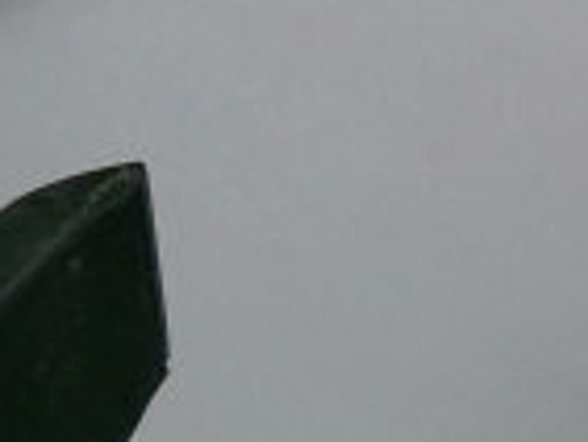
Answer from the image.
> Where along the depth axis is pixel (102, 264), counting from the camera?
about 8.9 centimetres
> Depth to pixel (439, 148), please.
about 33.5 centimetres
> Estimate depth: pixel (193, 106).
about 38.8 centimetres
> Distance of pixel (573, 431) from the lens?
about 24.4 centimetres
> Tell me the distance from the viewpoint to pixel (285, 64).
about 39.4 centimetres
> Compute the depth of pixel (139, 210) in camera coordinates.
about 9.5 centimetres
